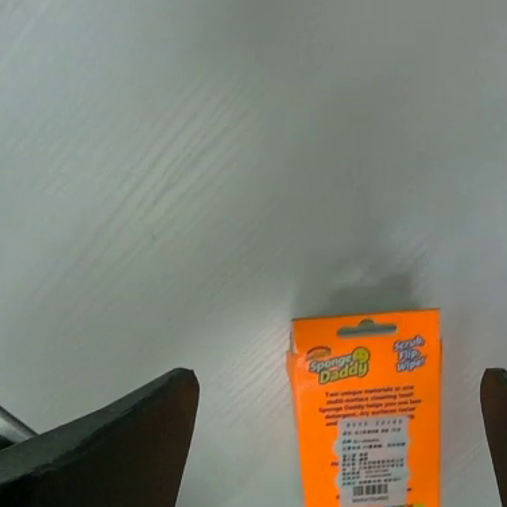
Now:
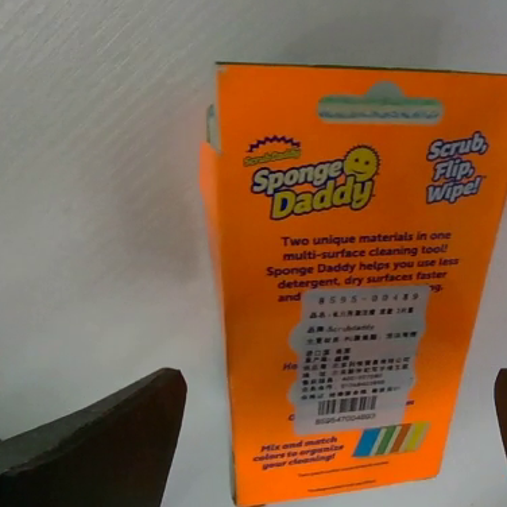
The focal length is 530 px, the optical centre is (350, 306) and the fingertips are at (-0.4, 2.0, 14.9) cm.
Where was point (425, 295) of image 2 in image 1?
[406, 421]
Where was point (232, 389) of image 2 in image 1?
[303, 478]
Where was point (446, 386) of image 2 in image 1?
[431, 478]
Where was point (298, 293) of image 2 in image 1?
[335, 421]
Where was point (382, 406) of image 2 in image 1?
[392, 491]
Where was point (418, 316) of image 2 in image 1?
[404, 433]
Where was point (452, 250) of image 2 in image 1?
[416, 395]
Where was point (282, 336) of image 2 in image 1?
[328, 446]
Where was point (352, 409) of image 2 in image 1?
[373, 492]
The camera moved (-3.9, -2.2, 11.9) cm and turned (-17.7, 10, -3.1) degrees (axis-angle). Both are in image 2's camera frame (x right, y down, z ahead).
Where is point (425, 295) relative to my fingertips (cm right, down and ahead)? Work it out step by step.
In image 1: (406, 421)
Lens distortion: small
With the camera's turn undone = (406, 421) rotated by (17.7, -10, 3.1) degrees = (311, 255)
Shift in x = 311 - 425 = -114 px
Pixels from centre = 311 - 350 = -39 px
Depth = (focal length · move right - pixels from centre · move ahead) / shift = (530 · (-3.9) - (-39) · 11.9) / (-114) = (-2067 - (-464.1)) / (-114) = -1602.9 / (-114) = 14.1 cm
Right of the camera = (x - centre x) · depth / focal length = (425 - 350) · 14.1 / 530 = 2.0 cm
Down from the camera = (y - centre y) · depth / focal length = (295 - 306) · 14.1 / 530 = -0.3 cm
Offset = (right, down, depth) - fingertips = (2.0, -0.3, 14.1) - (-0.4, 2.0, 14.9) = (2.4, -2.3, -0.8) cm
Is that point where the fingertips would close? no
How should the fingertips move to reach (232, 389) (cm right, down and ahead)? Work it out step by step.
In image 1: (303, 478)
Lens distortion: small
With the camera's turn undone = (303, 478) rotated by (17.7, -10, 3.1) degrees = (207, 306)
Shift in y = 306 - 389 = -83 px
Pixels from centre = 306 - 306 = 0 px
Depth = (focal length · move down - pixels from centre · move ahead) / shift = (530 · (-2.2) - 0 · 11.9) / (-83) = (-1166 - 0) / (-83) = -1166 / (-83) = 14.0 cm
Right of the camera = (x - centre x) · depth / focal length = (232 - 350) · 14.0 / 530 = -3.1 cm
Down from the camera = (y - centre y) · depth / focal length = (389 - 306) · 14.0 / 530 = 2.2 cm
Offset = (right, down, depth) - fingertips = (-3.1, 2.2, 14.0) - (-0.4, 2.0, 14.9) = (-2.7, 0.2, -0.9) cm
Is that point where the fingertips would close? maybe
